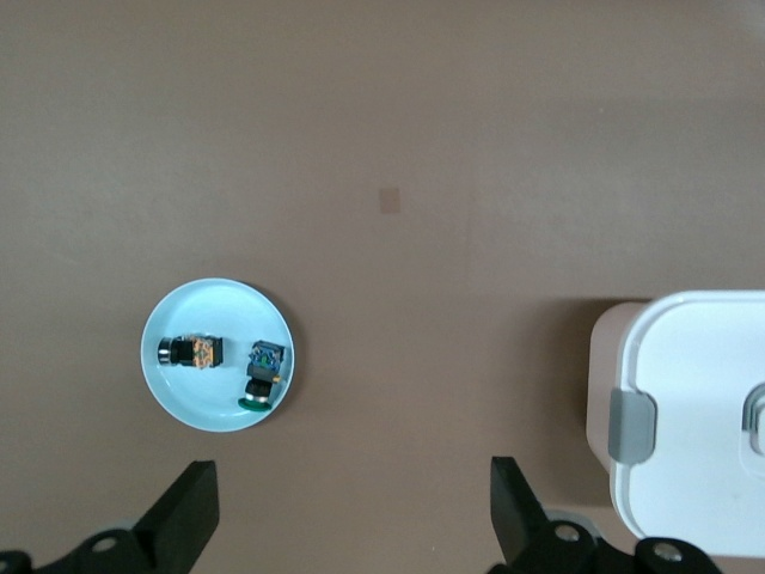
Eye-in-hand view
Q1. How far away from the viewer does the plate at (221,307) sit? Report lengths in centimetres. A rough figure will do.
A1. 56cm

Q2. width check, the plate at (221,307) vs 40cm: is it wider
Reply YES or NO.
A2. NO

